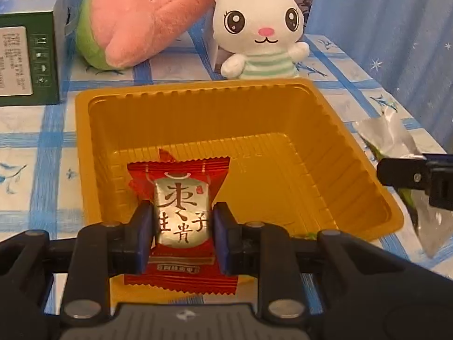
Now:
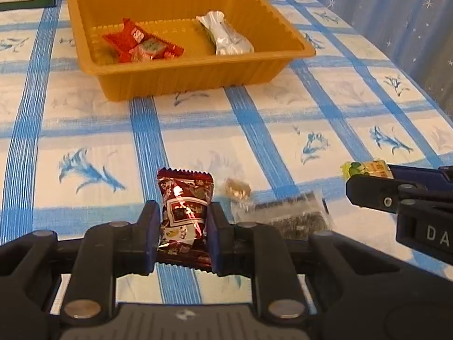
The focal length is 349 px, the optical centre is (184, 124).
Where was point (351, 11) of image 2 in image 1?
[397, 77]
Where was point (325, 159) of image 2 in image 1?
out of view
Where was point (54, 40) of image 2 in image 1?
[60, 172]
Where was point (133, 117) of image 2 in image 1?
hidden
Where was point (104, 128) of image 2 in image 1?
hidden
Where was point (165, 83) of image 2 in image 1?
hidden
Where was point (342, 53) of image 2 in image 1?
hidden
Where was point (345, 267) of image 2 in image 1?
on the gripper
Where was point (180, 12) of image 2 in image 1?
[224, 126]
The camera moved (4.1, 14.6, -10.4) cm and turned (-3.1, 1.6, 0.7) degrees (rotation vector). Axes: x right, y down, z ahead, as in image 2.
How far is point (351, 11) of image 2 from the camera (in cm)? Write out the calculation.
Same point in image 1: (397, 77)
Lens distortion: too large to triangulate
Depth ≈ 85.5 cm
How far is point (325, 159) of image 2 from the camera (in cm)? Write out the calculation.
Same point in image 1: out of view, so can't triangulate
Depth ≈ 34.5 cm
